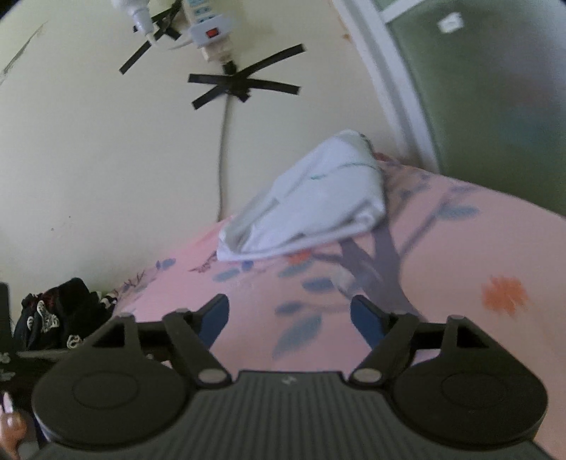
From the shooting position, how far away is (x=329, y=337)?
169mm

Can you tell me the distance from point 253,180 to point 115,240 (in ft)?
1.099

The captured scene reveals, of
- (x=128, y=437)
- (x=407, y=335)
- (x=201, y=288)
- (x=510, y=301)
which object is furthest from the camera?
(x=201, y=288)

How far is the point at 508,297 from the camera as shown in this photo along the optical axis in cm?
11.8

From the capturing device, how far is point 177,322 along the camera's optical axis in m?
0.084

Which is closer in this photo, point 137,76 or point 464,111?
point 464,111

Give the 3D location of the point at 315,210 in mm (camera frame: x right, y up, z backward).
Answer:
(26, 31, -286)

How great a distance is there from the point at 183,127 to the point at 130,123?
0.380ft

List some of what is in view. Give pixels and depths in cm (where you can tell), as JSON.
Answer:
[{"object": "sheet", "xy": [460, 247], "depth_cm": 17.7}, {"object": "taped cable", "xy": [222, 151]}, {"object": "cream wall", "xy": [88, 159], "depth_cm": 41.7}]

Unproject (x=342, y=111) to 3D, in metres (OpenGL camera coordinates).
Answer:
(0.101, 0.249, -0.468)

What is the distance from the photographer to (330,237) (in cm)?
27.5

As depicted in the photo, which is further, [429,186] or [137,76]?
[137,76]

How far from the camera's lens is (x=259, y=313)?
0.745ft

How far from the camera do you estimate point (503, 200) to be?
18.9 centimetres

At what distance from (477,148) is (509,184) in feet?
0.239

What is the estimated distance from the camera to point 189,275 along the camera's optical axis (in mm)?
402

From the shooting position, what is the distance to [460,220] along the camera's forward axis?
20.4 cm

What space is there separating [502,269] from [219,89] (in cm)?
49.4
